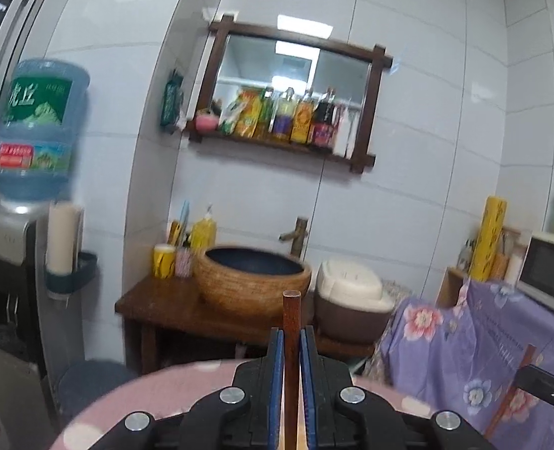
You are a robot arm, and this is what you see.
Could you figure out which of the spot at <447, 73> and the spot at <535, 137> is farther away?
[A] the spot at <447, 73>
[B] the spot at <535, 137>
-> A
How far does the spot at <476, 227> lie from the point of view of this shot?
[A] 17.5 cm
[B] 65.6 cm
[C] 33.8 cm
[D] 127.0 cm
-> D
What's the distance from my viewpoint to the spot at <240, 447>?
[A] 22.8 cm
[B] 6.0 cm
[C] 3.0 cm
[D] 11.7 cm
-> B
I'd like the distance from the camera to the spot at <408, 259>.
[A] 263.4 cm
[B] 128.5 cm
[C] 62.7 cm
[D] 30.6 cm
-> B
